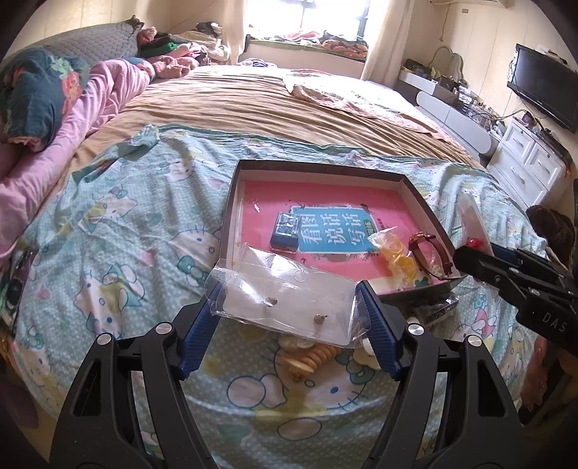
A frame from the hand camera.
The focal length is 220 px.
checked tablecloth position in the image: no checked tablecloth in view
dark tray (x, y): (231, 202)
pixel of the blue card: (336, 235)
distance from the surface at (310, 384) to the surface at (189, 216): 0.246 meters
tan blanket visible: yes
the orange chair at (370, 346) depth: not in this picture
